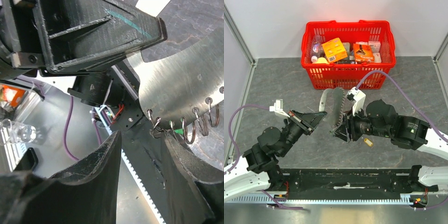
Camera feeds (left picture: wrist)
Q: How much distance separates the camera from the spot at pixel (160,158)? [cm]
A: 44.5
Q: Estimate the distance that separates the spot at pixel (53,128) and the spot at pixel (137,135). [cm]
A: 33.9
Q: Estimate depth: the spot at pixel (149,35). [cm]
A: 12.0
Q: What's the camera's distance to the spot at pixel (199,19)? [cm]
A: 44.4
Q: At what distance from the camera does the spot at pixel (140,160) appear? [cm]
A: 47.6
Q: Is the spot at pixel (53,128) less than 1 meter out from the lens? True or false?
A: true
